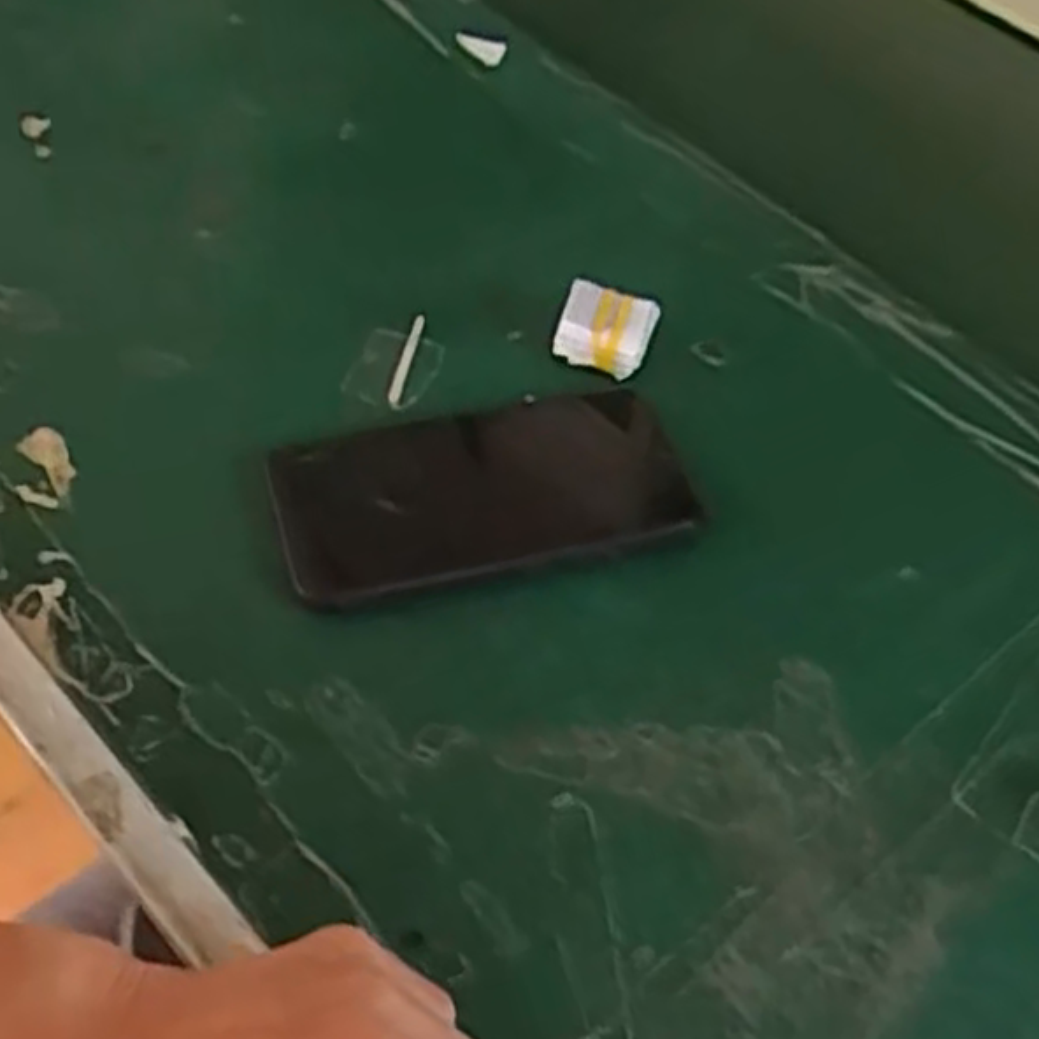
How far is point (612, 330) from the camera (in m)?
0.51
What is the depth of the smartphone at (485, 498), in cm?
47.3
